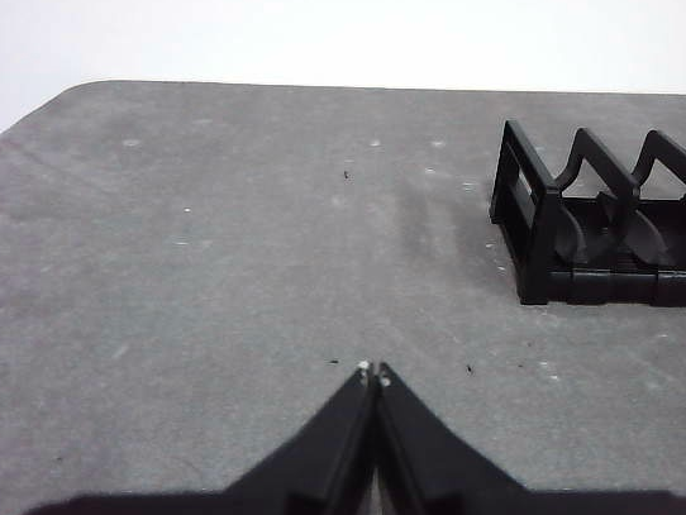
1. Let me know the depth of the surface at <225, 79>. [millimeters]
Roughly 744 millimeters
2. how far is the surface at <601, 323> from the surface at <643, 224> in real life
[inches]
Roughly 3.7 inches
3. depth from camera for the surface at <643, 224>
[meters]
Roughly 0.383 meters
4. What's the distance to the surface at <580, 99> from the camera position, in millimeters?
Roughly 706 millimeters
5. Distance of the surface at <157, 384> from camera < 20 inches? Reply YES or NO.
YES
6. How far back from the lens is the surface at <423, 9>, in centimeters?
Roughly 69.9 centimeters
